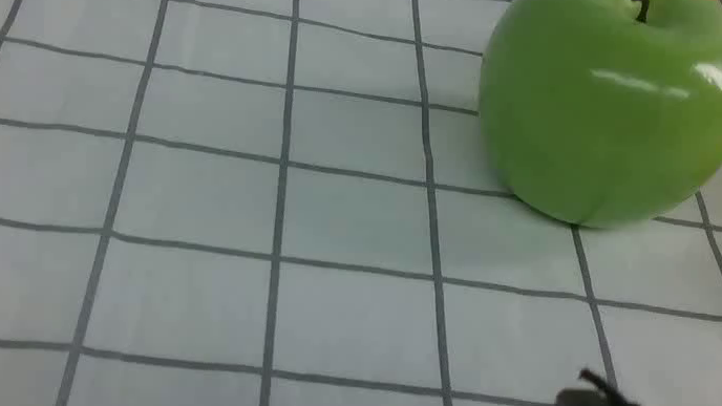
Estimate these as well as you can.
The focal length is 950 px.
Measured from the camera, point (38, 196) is 25.5 cm away.
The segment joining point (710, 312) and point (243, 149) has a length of 14.7 cm.
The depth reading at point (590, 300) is 27.5 cm.
